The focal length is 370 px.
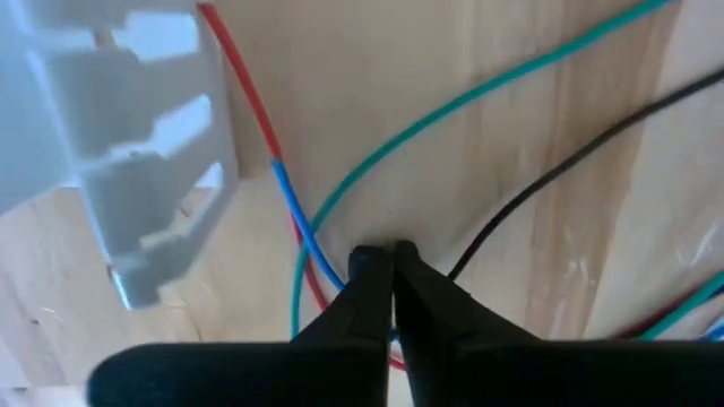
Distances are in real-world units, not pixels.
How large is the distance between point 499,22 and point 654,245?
77mm

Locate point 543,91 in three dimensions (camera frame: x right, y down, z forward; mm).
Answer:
(45, -28, 90)

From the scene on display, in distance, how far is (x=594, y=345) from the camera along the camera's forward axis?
0.118 feet

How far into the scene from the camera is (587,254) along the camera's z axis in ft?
0.346

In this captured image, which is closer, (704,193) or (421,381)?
(421,381)

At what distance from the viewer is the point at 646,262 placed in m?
0.105

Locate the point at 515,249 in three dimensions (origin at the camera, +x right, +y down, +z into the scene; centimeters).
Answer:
(4.5, 1.3, 10.5)

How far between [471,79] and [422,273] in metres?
0.049

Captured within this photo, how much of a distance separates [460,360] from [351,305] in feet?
0.074

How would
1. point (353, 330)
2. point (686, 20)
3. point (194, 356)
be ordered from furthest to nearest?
1. point (686, 20)
2. point (353, 330)
3. point (194, 356)

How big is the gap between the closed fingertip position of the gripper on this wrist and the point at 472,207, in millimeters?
28

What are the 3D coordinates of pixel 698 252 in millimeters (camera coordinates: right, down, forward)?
(96, 13, 103)

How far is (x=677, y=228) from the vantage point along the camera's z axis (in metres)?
0.101

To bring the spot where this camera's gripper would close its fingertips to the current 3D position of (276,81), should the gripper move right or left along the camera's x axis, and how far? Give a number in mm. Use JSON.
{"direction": "left", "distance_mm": 31}

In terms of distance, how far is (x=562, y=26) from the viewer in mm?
85

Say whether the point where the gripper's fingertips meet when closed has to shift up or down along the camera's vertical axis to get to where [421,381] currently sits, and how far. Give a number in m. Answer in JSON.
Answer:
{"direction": "down", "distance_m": 0.018}

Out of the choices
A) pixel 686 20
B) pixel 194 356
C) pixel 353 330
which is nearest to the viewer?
pixel 194 356

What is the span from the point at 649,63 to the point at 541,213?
1.69 inches

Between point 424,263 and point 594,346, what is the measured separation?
0.055 meters

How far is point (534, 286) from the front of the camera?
0.362ft

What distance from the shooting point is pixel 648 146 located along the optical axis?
0.303 ft

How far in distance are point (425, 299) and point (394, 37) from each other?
0.060m

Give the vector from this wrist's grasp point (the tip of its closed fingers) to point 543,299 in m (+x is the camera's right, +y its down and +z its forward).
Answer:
(0.046, 0.010, 0.003)

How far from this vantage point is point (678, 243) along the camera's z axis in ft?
0.336

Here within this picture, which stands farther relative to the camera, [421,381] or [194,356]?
[421,381]

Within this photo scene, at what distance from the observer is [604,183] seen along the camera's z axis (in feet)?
0.317

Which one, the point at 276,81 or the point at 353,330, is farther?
the point at 276,81
